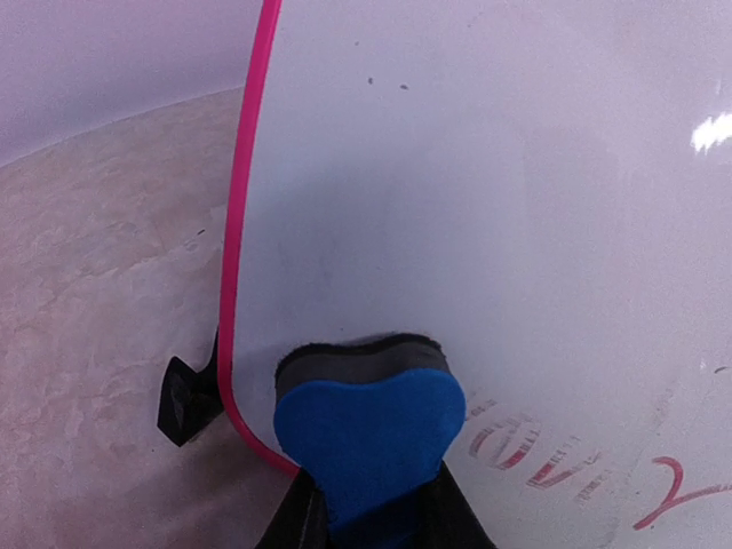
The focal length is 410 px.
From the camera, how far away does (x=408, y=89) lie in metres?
0.084

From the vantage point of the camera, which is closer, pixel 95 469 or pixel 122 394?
pixel 95 469

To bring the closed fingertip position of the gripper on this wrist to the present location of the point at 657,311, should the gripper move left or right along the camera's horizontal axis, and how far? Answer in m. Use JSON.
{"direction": "right", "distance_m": 0.074}

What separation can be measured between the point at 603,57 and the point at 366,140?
6.2 cm

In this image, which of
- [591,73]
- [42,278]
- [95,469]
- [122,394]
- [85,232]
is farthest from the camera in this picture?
[85,232]

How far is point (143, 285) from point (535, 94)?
0.619ft

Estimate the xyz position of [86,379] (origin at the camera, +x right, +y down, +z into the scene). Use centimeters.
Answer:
(-12.2, 4.5, 14.3)

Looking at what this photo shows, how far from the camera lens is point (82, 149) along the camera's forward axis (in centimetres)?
27.5

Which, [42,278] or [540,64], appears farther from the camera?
[42,278]

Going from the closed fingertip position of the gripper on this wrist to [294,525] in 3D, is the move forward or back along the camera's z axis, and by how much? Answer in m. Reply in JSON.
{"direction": "back", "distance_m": 0.025}

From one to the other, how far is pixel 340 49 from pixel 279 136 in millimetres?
25

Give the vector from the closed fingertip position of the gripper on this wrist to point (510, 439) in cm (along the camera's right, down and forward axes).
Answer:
(4.0, -0.4, 1.0)

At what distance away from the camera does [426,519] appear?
0.079 metres

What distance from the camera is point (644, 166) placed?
8.0cm

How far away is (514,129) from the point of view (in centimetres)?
8.3

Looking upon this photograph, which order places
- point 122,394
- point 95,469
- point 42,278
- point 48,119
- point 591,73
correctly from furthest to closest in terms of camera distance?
point 48,119 → point 42,278 → point 122,394 → point 95,469 → point 591,73

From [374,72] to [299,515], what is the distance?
97mm

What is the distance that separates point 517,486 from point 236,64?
0.453m

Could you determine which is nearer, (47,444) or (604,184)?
(604,184)

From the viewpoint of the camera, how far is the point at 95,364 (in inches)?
5.86

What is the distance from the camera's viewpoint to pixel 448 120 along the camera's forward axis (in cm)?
8.4

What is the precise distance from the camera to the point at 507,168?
0.280 feet

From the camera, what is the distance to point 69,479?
0.112 m

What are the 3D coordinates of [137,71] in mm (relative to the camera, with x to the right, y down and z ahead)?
(-231, -205, 326)

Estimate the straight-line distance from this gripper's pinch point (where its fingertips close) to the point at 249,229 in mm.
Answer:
69

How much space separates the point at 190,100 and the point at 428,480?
1.292 feet

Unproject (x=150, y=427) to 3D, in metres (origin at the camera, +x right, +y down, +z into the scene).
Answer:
(-0.085, 0.059, 0.135)
